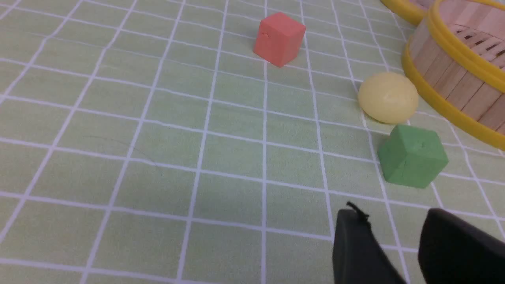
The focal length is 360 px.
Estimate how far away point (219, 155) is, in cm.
26.7
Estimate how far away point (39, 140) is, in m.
0.24
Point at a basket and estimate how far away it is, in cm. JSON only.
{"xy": [453, 60], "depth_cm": 35.4}
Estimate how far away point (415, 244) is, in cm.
11.5
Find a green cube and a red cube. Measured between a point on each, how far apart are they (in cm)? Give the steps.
Green cube: pixel (412, 157), depth ~ 26.8 cm
Red cube: pixel (281, 32), depth ~ 34.2 cm
Gap in the image plane ~ 15.0 cm
Depth gap = 34.2 - 26.8 = 7.4 cm
Total distance = sqrt(gap in the image plane**2 + depth gap**2) = sqrt(15.0**2 + 7.4**2) = 16.7 cm
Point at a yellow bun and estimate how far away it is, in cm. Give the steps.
Position in the image: (388, 98)
Opposite edges: (362, 84), (415, 110)
Size in pixels = sqrt((415 - 362)**2 + (110 - 84)**2) = 59 px
Actual size ~ 5.4 cm
Distance from the camera = focal length * actual size / size in pixels = 360 * 5.4 / 59 = 32.9 cm
